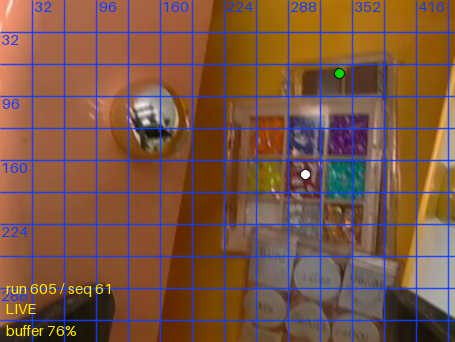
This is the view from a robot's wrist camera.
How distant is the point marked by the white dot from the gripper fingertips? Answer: 90 millimetres
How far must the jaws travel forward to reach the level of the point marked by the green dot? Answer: 118 millimetres
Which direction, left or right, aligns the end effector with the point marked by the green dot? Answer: right
